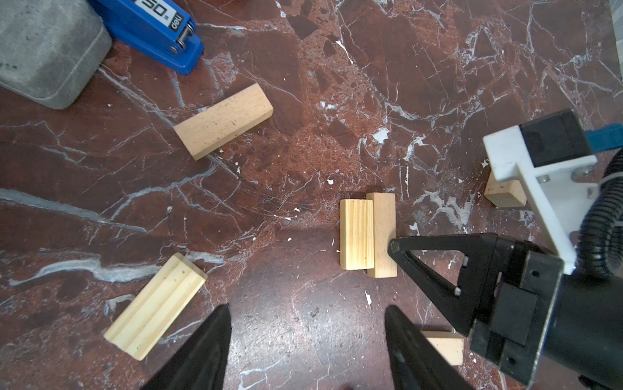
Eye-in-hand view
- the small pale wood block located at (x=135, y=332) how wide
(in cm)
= 2.9
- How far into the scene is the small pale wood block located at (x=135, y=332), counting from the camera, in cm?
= 14.7
